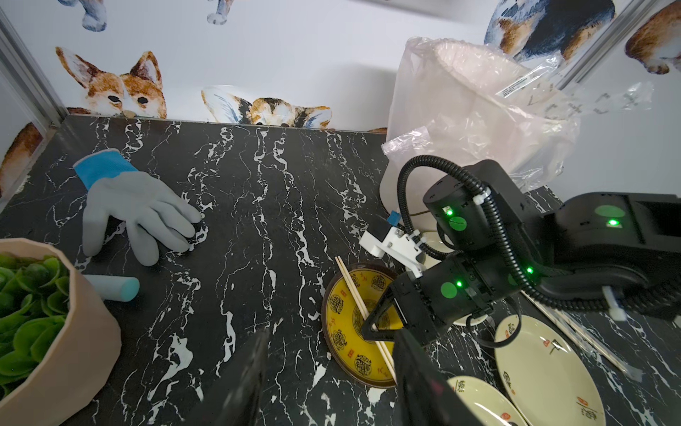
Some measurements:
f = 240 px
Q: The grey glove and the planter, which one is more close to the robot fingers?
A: The planter
